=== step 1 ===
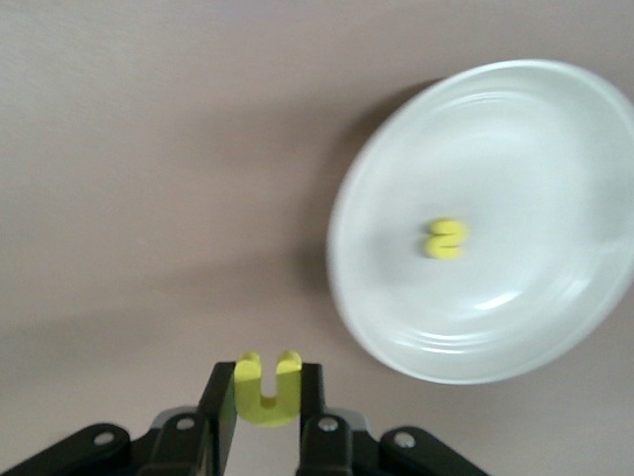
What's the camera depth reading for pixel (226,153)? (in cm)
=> It's 24.7 cm away.
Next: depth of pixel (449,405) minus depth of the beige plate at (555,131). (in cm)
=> Estimated 7.2 cm.
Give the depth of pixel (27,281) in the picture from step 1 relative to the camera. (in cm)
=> Maybe 25.1 cm.
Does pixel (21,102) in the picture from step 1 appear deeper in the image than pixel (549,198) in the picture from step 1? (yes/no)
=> no
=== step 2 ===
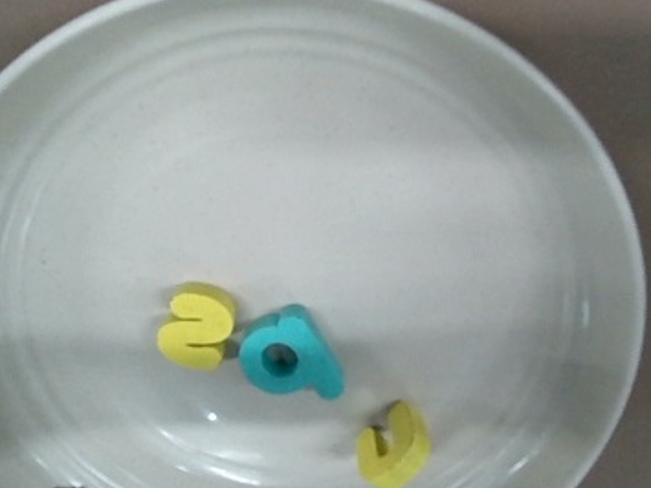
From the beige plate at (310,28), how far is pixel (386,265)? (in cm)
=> It's about 7.1 cm.
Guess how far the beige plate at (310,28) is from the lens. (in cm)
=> I'd say 17.4 cm.
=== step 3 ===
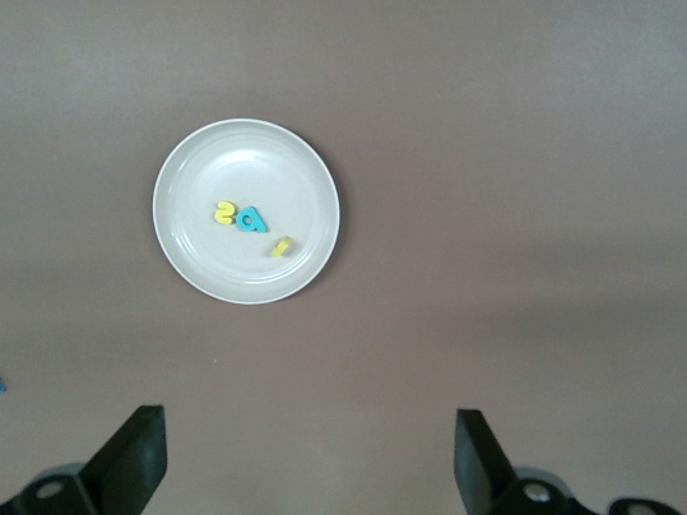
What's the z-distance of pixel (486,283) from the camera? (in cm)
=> I'd estimate 55.7 cm.
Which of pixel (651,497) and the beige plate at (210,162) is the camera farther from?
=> Pixel (651,497), I'd say.
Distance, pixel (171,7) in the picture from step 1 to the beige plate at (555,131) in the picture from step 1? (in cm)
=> My estimate is 22.6 cm.
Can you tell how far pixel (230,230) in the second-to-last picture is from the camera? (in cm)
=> Its depth is about 20.3 cm.
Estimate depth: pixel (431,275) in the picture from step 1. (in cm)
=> 29.2 cm, roughly.
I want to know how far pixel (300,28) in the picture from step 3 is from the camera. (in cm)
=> Around 49.8 cm.
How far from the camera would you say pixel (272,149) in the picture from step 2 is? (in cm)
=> It's roughly 19.4 cm from the lens.
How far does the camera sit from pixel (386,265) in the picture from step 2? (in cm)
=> 20.8 cm from the camera.
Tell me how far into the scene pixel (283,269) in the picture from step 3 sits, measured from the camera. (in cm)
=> Depth: 55.2 cm.
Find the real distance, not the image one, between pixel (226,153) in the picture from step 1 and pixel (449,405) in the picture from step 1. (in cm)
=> Straight line: 24.6 cm.
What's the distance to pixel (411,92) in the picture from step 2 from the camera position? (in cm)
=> Depth: 18.5 cm.
